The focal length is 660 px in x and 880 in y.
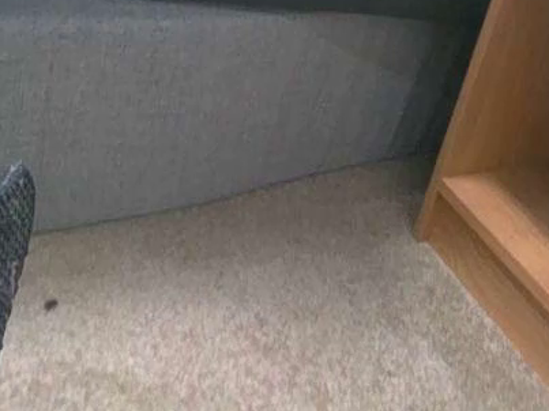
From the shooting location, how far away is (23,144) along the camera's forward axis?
47.9cm

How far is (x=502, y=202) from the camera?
0.603 m

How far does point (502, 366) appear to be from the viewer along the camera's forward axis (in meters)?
0.544

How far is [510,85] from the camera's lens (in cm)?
57.9

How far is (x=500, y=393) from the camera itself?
52.2 centimetres
